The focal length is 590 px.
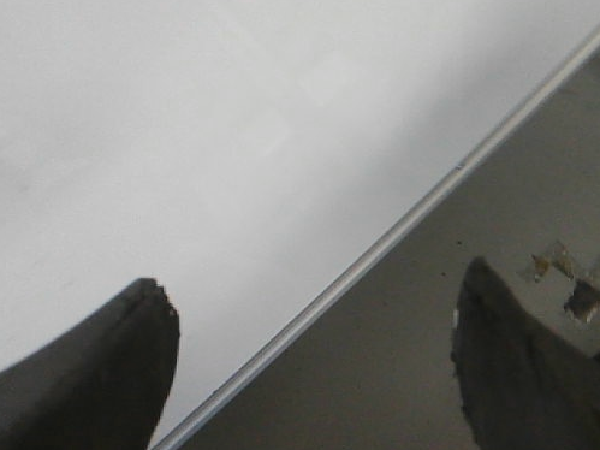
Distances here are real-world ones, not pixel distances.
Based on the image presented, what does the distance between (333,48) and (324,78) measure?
0.79 inches

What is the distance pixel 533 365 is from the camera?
0.09m

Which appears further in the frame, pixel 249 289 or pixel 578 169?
pixel 578 169

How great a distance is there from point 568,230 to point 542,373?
1138 millimetres

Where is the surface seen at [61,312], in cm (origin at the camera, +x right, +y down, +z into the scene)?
(-14.3, 5.2, 36.6)

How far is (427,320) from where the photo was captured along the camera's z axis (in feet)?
3.71

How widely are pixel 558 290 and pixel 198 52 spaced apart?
95.6cm

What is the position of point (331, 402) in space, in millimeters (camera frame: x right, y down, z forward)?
(59, 329, 1125)

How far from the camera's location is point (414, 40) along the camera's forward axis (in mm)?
398

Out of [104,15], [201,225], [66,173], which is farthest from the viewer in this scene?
[201,225]

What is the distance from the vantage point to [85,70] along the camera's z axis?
30.7 cm

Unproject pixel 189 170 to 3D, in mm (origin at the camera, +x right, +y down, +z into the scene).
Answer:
(-68, -34, 362)

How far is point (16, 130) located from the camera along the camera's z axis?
0.998 feet

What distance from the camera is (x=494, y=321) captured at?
3.91 inches

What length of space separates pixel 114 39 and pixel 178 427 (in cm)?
29.1

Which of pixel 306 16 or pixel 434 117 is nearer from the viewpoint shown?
pixel 306 16

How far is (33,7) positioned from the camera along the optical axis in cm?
28.2

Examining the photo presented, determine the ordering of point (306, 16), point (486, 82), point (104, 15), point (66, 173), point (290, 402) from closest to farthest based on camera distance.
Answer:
point (104, 15) < point (66, 173) < point (306, 16) < point (486, 82) < point (290, 402)

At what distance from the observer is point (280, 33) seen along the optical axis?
34.9 cm

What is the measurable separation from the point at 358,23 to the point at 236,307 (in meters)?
0.21

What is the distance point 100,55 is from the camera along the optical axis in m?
0.31

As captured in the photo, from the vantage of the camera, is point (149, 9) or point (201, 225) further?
point (201, 225)

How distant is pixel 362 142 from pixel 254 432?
85.6 cm
